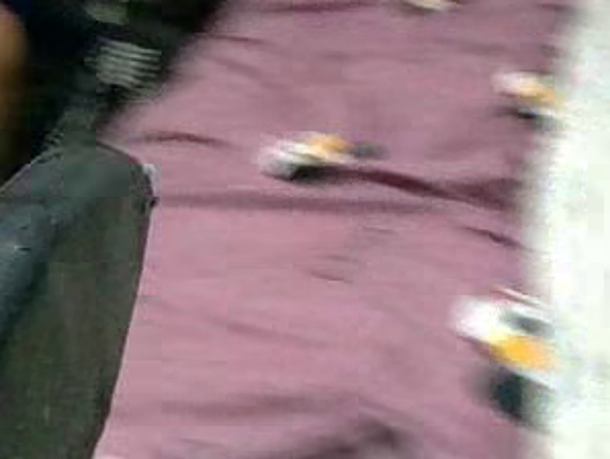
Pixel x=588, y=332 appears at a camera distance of 669 mm.
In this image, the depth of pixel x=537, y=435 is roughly 589 mm.
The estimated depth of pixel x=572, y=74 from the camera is 1032 mm.
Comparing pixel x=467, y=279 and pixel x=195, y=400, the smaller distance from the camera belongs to pixel x=195, y=400.
